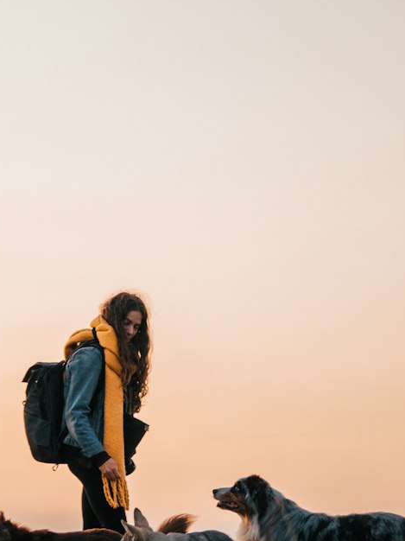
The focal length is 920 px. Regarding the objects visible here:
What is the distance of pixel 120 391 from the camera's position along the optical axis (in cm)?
771

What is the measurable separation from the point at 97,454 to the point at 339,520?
2.16 metres

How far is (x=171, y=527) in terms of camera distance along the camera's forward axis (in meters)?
8.95

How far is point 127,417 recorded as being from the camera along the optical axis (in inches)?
314

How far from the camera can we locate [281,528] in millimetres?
7647

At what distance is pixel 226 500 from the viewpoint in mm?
7951

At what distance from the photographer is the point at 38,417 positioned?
7637 millimetres

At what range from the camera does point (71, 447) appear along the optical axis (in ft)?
24.7

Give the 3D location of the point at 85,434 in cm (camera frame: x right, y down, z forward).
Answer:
(-94, 131, 723)

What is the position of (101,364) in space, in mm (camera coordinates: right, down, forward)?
(-843, 795, 7640)

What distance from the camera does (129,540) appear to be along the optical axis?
27.0ft

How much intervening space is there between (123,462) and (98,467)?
0.31m

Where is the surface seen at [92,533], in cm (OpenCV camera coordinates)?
(-106, 254, 862)

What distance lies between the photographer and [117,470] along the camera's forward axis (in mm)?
7291
